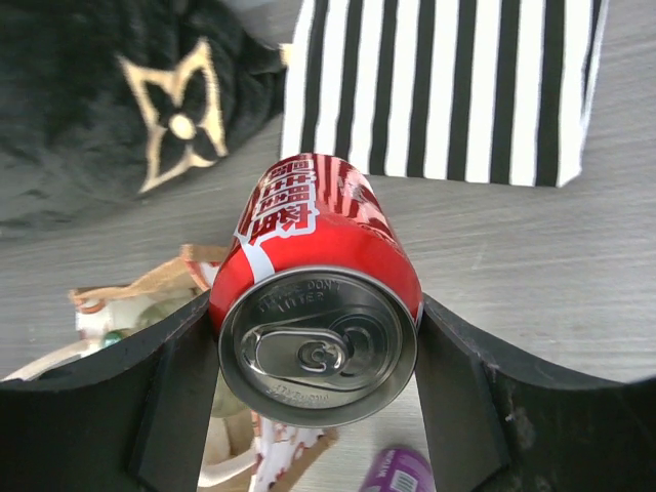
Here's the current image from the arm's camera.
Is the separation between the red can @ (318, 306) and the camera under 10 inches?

Yep.

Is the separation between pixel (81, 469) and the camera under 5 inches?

Yep.

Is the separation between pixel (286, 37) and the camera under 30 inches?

Yep.

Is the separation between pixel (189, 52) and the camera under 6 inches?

Nope.

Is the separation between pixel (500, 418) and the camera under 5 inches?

Yep.

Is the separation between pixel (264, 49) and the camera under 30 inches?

Yep.

